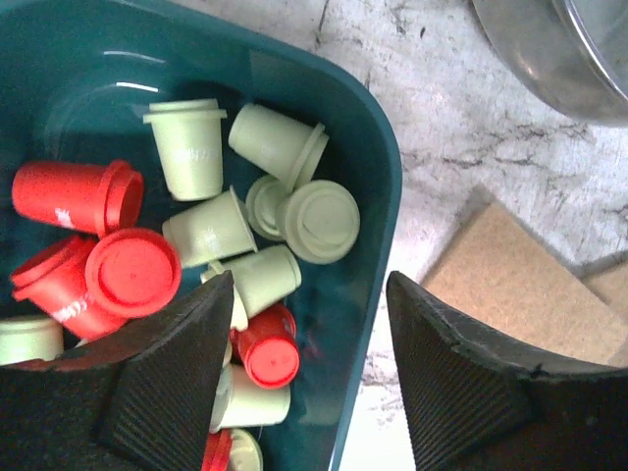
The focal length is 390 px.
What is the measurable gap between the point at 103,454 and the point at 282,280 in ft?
0.434

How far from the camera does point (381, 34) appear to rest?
0.729 feet

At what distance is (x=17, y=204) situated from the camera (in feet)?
0.512

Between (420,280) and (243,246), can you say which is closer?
(243,246)

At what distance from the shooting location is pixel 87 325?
0.545 ft

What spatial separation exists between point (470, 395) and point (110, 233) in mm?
148

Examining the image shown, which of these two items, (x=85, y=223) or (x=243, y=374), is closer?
(x=85, y=223)

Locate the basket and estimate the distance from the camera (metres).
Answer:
(378, 167), 0.169 metres

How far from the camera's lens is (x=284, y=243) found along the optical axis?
21.8 cm

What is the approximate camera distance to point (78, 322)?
0.164 metres

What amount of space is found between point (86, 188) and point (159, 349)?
10.8 centimetres

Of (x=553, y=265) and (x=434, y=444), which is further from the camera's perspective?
(x=553, y=265)

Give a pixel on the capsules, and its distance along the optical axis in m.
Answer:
(206, 226), 0.176 m

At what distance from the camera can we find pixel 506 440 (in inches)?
2.43

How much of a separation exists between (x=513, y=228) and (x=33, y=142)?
0.872ft

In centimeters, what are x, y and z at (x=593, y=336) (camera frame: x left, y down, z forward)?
(-19.6, 7.0, 27.0)

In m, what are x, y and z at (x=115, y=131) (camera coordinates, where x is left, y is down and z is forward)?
(0.096, -0.050, 0.182)

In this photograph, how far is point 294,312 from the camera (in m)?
0.220

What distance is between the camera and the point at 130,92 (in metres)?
0.180
